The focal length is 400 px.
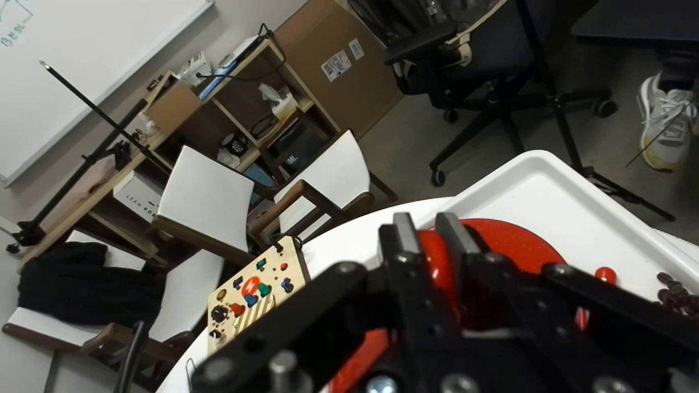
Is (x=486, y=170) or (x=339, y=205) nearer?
(x=339, y=205)

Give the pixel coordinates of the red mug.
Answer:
[438, 256]

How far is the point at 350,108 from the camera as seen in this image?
2495mm

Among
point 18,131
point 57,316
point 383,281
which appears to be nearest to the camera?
point 383,281

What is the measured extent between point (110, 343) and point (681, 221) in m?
1.878

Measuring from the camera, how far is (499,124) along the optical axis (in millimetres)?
1901

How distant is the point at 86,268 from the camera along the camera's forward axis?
5.538 ft

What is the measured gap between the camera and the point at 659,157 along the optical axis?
119.1 cm

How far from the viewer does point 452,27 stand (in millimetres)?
1135

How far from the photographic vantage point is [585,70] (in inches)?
69.33

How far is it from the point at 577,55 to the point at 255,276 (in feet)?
6.037

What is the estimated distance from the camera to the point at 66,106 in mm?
2125

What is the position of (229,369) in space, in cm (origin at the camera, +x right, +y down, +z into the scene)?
(-2.5, 3.6, 8.2)

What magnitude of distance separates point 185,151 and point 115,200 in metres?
0.688

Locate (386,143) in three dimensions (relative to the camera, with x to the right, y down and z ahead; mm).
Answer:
(225, -322, 2409)

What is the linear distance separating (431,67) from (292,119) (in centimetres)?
89.7

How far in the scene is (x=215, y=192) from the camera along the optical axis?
1.505 metres

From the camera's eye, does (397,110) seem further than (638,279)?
Yes
